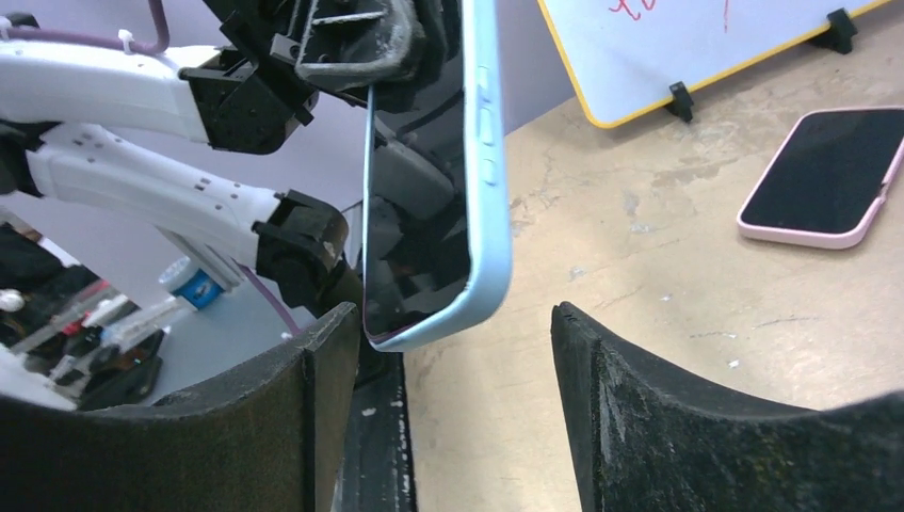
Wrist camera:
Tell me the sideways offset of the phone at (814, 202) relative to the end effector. Right by 25.1 centimeters
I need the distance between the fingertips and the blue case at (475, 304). 3.6 centimeters
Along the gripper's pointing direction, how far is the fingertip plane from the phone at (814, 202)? 15.3 centimeters
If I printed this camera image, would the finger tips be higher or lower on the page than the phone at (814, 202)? Lower
